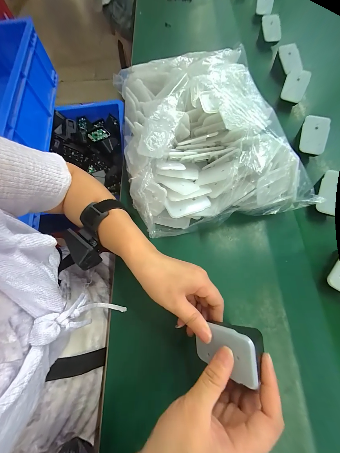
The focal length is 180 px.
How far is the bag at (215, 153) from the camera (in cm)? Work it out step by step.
Edges: (129, 195), (300, 158)
Actual size: about 28.7 cm
Size in pixels = sqrt((300 - 129)^2 + (195 - 158)^2) = 175 px
Distance = focal length * actual size / size in pixels = 180 * 28.7 / 175 = 29.5 cm
